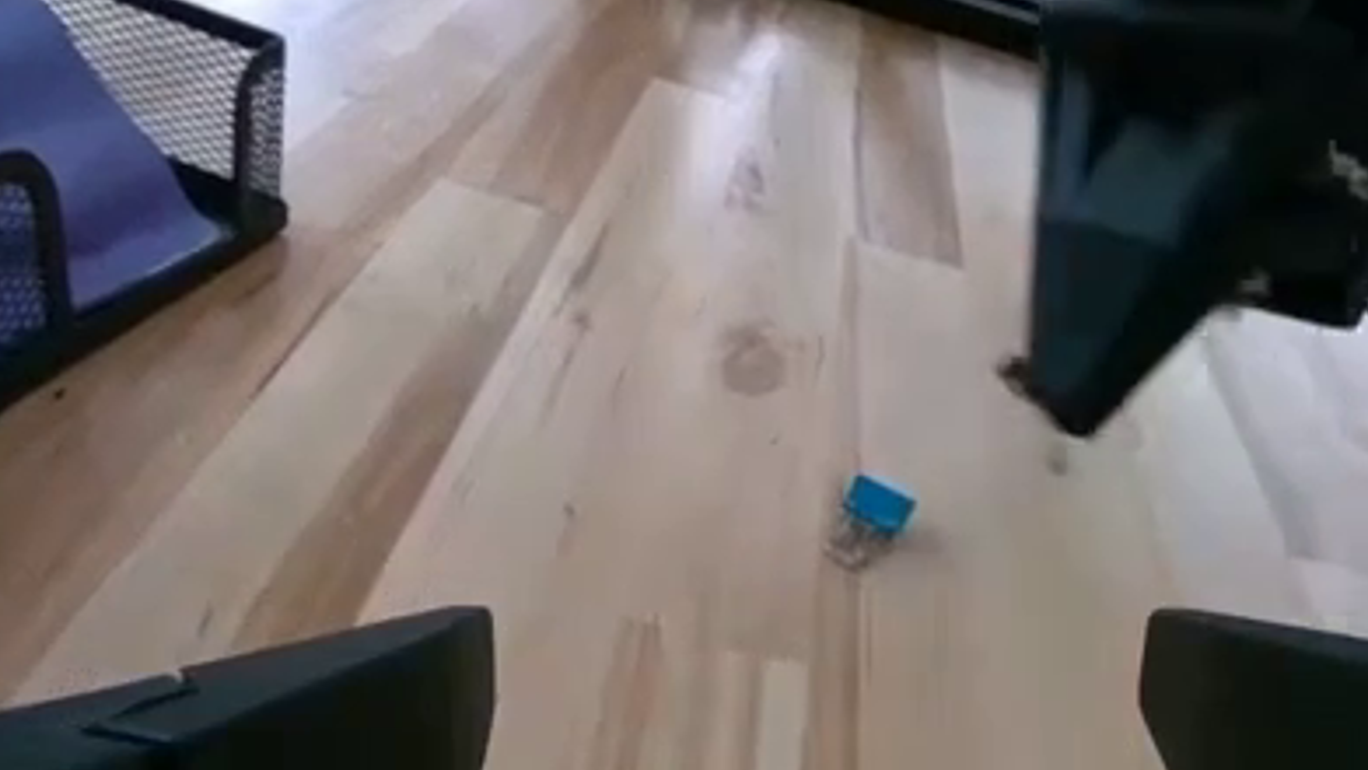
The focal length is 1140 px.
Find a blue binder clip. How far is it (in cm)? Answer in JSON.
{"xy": [876, 502], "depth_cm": 28.0}
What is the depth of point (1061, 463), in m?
0.329
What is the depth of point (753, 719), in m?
0.226
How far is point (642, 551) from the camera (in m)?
0.256
